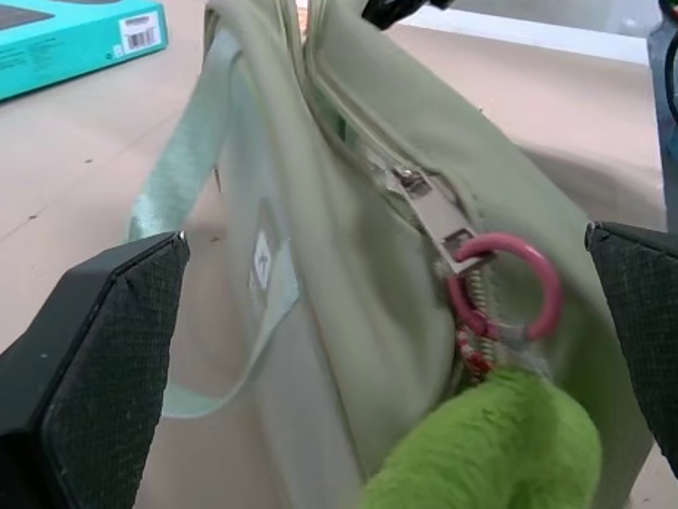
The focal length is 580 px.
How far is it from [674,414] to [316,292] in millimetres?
78

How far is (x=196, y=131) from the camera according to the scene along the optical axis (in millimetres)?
212

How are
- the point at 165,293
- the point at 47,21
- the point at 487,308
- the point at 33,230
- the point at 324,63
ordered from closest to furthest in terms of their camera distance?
the point at 165,293 < the point at 487,308 < the point at 324,63 < the point at 33,230 < the point at 47,21

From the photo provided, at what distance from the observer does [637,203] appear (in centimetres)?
39.1

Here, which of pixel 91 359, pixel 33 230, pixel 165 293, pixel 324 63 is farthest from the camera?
pixel 33 230

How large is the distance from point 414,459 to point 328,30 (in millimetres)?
156

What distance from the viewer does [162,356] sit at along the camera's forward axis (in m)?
0.088

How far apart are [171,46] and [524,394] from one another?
581 millimetres

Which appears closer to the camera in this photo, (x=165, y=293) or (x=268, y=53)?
(x=165, y=293)

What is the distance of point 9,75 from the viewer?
0.455 m

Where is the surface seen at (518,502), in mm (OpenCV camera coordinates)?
(30, 41, 98)

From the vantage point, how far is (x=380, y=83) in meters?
0.188

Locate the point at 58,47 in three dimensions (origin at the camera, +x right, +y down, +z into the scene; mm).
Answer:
(-238, -176, 478)

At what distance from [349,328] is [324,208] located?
0.119 ft

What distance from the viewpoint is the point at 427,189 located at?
15.0 centimetres

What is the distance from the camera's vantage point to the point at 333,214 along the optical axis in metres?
0.152

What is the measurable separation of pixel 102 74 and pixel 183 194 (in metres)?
0.377

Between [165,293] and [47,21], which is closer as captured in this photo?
[165,293]

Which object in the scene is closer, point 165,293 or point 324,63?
point 165,293

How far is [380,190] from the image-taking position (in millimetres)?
160

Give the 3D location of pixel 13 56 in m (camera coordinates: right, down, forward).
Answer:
(-0.261, -0.159, 0.451)

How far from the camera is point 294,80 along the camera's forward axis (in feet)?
0.605

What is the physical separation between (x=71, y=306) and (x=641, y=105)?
55.5 centimetres
